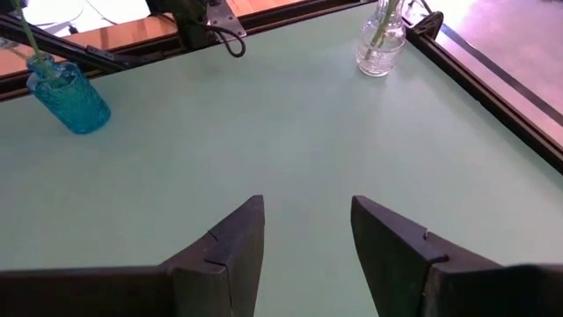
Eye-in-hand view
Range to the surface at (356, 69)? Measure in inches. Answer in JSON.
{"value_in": 19.1}

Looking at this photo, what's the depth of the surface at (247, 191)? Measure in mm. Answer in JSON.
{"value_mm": 360}

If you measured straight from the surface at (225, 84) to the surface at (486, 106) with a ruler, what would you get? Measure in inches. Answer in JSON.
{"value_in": 16.0}

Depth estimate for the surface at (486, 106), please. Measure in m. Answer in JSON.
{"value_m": 0.429}

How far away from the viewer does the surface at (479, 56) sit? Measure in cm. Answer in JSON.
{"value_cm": 188.7}

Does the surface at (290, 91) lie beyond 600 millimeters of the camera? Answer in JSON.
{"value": false}

